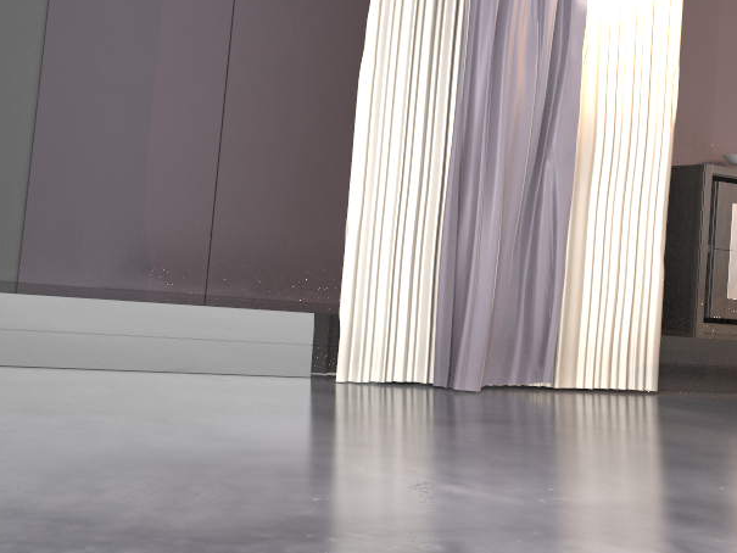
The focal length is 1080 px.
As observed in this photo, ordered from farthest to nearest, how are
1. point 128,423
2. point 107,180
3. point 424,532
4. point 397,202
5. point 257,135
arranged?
point 257,135 > point 107,180 > point 397,202 > point 128,423 > point 424,532

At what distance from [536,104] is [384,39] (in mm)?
836

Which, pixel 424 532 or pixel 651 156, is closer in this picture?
pixel 424 532

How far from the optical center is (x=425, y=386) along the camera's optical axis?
5152mm

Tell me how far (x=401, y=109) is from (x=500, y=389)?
145 cm

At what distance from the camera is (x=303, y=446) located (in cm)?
324

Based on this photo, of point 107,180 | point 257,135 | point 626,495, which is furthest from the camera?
point 257,135

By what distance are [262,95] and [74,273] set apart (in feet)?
4.65

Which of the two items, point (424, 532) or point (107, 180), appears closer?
point (424, 532)

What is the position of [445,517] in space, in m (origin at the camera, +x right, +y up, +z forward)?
(0.17, -0.54, 2.50)

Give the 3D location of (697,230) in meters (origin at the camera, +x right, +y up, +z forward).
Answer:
(2.11, 0.30, 6.98)

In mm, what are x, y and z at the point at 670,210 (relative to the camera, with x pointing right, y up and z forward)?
(2003, 444, 7206)

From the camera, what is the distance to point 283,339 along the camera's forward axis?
5.01 meters

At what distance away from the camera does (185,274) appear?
19.1ft

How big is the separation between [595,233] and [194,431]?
2.94 metres

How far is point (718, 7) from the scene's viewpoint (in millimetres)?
7453

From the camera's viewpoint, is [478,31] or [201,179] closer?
[478,31]

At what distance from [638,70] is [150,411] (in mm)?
3358

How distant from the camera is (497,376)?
5317 mm

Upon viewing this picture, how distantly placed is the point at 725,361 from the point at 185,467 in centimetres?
427

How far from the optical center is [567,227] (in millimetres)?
5320

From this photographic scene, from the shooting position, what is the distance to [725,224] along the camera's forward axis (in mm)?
7009

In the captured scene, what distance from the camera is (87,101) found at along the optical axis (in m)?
5.53
